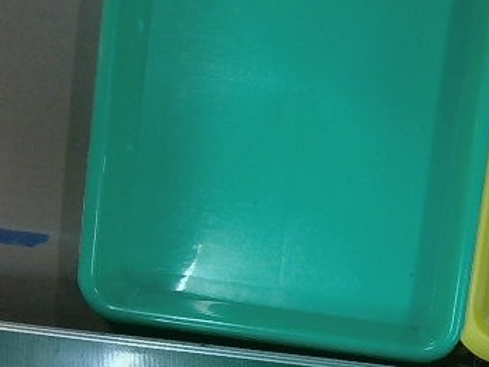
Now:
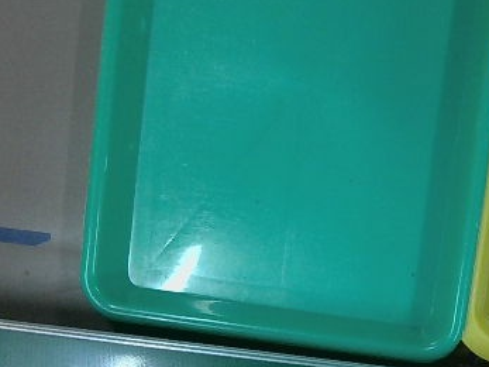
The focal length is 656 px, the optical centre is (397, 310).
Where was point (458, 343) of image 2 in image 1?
[457, 343]
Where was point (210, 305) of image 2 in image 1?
[209, 306]
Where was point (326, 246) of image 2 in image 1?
[324, 246]
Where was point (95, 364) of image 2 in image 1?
[92, 365]
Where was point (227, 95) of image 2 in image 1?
[225, 95]
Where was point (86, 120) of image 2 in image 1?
[84, 121]
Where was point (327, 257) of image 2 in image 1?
[326, 257]
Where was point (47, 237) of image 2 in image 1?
[45, 239]
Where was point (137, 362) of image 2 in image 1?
[135, 362]
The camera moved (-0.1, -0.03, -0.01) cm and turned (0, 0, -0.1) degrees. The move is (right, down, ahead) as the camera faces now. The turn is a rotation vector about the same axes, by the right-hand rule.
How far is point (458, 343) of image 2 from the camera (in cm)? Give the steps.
Match in image 1: (457, 343)
Lens distortion: small
Without the rotation = (457, 343) rotated by (0, 0, 0.1) degrees = (457, 343)
Shift in x = 457 - 458 = -1 px, too small to triangulate
Depth by eye ≈ 45.1 cm
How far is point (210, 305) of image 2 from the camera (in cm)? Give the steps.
Match in image 1: (209, 306)
Lens distortion: small
Without the rotation = (209, 306) rotated by (0, 0, 0.1) degrees = (209, 306)
Shift in x = 209 - 210 = -1 px, too small to triangulate
Depth by eye ≈ 44.6 cm
